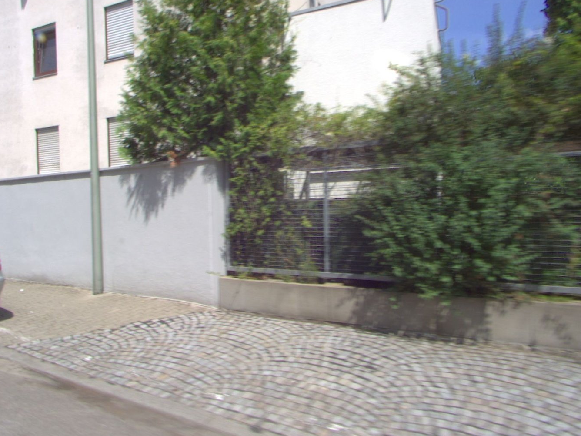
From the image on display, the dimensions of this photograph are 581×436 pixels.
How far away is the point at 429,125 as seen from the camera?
4625mm

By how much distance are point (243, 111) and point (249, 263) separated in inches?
83.9

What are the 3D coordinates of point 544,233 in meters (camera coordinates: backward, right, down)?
(-4.71, 2.64, 0.15)

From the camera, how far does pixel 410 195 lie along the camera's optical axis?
4574 millimetres

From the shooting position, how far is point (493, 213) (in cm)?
403

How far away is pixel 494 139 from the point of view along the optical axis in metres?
4.26

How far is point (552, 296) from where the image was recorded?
4498 mm

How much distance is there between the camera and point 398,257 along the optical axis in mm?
4628

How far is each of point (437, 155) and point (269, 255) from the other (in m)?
2.68

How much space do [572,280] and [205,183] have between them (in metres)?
4.26

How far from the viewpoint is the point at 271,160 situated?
5.58m

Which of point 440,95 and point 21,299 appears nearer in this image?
point 440,95

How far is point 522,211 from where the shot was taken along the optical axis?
3937 mm

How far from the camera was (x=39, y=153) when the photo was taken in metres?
11.4

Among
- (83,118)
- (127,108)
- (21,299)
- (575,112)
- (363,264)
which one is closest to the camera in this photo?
(575,112)

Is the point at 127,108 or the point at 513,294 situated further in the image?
the point at 127,108

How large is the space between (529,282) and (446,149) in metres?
1.74

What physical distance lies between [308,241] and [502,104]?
2.53 m

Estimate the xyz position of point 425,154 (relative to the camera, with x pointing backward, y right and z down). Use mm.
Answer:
(-4424, 1344, -618)

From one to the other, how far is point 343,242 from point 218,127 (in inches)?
92.5

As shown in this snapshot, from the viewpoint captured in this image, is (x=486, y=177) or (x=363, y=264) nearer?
(x=486, y=177)

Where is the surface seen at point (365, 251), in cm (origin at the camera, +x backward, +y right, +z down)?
(-541, 93, 40)

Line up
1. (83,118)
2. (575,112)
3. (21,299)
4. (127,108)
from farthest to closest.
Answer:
(83,118) > (21,299) > (127,108) > (575,112)
